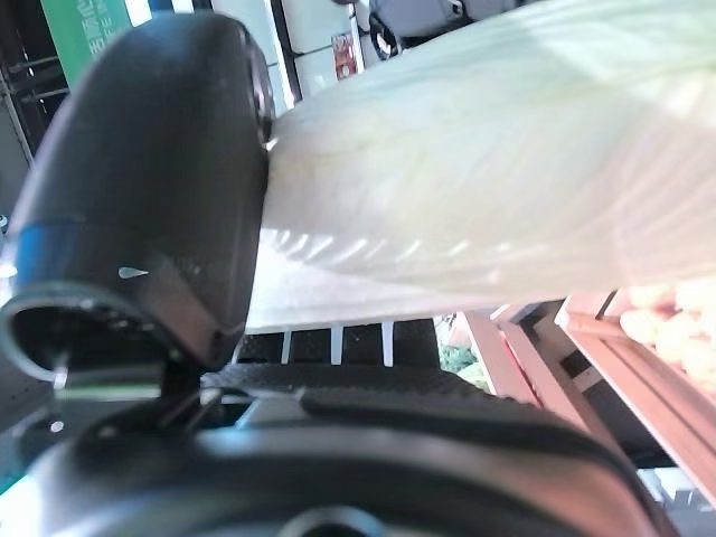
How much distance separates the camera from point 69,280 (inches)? 1.7 in.
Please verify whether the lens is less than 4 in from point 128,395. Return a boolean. True
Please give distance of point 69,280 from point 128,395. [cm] 2.0 cm.
